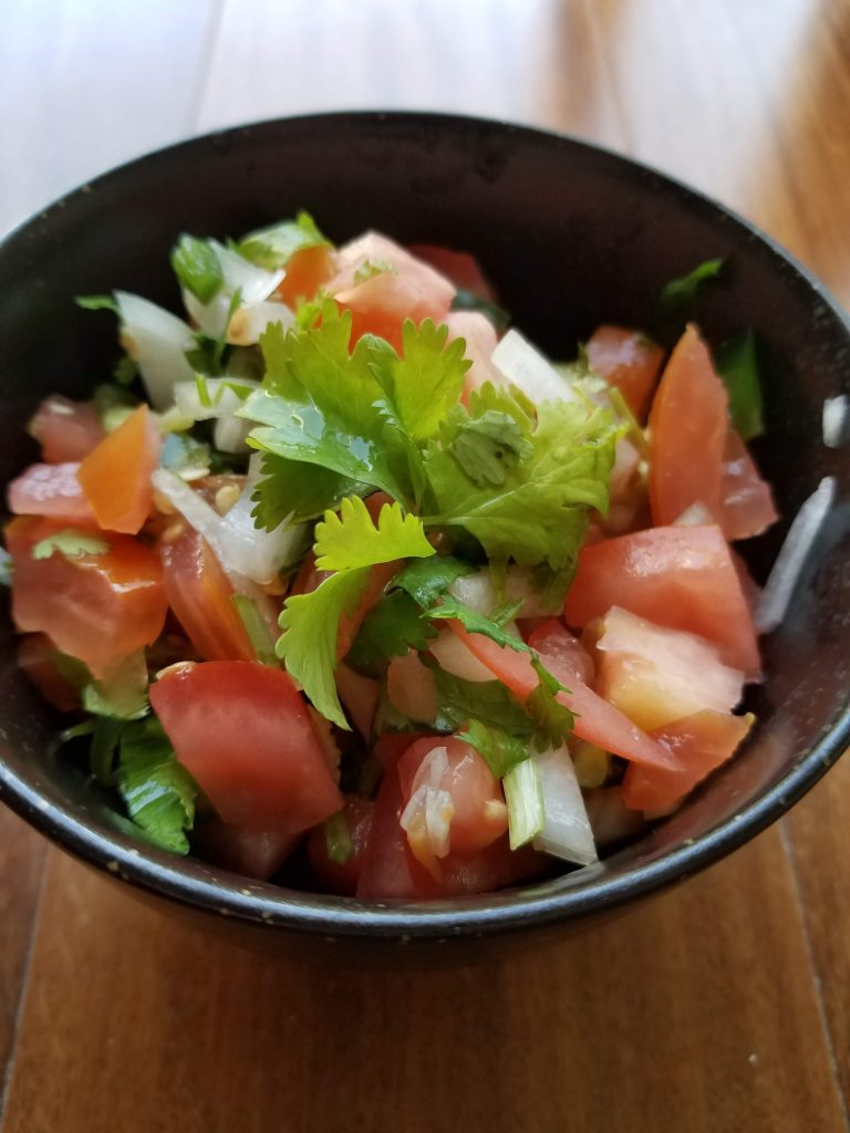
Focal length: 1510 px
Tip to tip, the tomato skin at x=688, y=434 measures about 0.026 meters.
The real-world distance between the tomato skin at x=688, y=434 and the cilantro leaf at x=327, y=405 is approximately 0.054 meters.
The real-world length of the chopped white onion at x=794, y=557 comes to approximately 0.023 meters.
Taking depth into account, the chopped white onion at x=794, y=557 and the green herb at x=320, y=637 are 0.066 meters apart.
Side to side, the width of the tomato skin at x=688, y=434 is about 0.010 meters.
